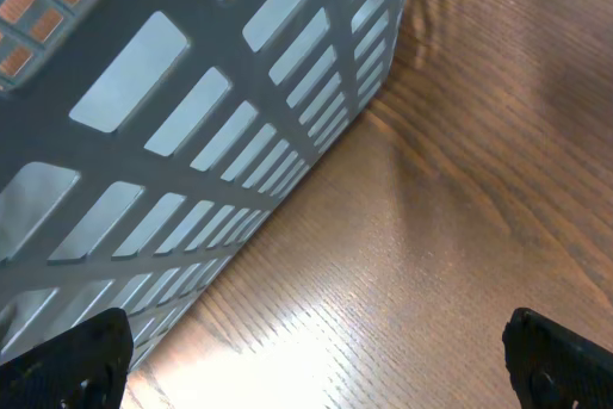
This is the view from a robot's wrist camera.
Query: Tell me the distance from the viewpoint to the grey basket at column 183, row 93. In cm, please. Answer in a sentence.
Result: The camera is 8.7 cm from the grey basket at column 183, row 93.
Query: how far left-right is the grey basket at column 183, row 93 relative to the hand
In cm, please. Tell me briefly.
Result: Around 2.8 cm to the left.
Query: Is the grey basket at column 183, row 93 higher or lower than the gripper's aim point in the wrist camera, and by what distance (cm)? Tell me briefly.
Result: Approximately 5.4 cm up.
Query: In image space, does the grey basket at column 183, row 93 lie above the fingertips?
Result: Yes.
